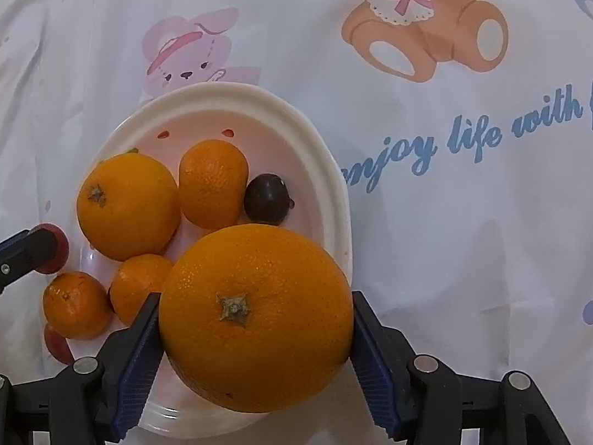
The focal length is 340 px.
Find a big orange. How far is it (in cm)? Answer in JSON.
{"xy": [256, 317], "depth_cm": 8.5}
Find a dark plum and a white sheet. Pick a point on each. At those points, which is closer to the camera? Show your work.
Dark plum: at (266, 198), depth ≈ 16.6 cm
White sheet: at (462, 230), depth ≈ 12.8 cm
Depths: 12.8 < 16.6
Closer: white sheet
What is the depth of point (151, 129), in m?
0.213
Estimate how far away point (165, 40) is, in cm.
25.3
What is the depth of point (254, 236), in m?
0.100
